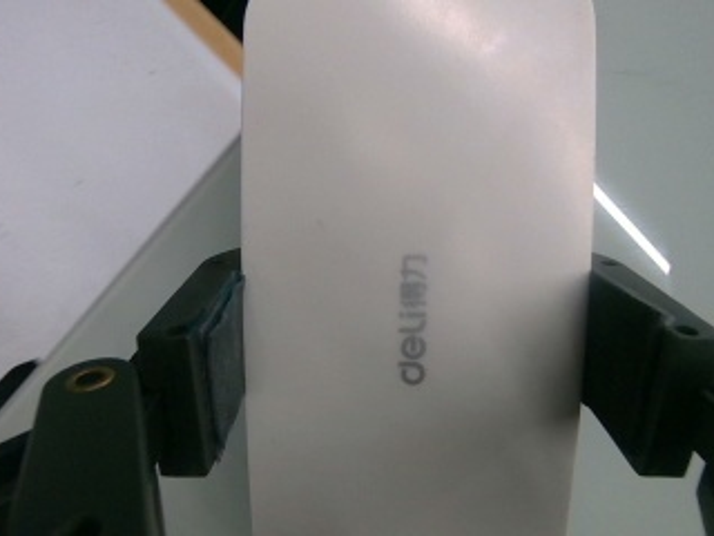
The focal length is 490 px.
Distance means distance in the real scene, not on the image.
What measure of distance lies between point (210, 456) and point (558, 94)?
8.3 centimetres

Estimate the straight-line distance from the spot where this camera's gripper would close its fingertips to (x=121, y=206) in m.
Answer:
0.17

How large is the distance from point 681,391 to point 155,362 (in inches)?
2.97

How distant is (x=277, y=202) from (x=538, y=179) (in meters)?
0.05

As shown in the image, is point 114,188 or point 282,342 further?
point 114,188

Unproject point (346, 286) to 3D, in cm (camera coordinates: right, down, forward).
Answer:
(-0.2, 0.3, 8.7)

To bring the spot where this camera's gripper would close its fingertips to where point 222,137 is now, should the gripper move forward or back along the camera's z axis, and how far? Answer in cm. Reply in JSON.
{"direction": "forward", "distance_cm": 20.8}

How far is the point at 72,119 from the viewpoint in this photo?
244 mm

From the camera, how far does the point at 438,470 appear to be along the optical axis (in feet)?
0.29

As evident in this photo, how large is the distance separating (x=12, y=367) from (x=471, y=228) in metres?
0.15

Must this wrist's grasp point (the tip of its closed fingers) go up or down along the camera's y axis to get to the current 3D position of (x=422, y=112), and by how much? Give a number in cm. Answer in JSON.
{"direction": "up", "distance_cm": 3.4}

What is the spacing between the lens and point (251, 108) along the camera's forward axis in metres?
0.09

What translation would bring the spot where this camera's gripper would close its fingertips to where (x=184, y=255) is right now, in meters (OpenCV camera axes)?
(-0.054, -0.010, 0.010)

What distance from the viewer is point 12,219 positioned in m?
0.19

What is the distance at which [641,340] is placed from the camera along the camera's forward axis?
0.07m

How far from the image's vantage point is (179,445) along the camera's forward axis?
0.07 metres

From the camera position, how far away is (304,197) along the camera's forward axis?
86 mm

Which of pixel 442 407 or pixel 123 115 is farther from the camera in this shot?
pixel 123 115

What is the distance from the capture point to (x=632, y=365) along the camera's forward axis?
0.249 ft

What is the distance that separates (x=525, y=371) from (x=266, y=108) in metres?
0.07

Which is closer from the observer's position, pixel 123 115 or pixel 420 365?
pixel 420 365

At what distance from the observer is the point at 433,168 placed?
8.5cm

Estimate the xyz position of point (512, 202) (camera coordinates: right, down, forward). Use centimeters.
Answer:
(2.7, -1.2, 8.5)

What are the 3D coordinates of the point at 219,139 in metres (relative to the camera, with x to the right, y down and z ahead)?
(-0.089, -0.084, 0.318)

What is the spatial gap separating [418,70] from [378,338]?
0.157 feet
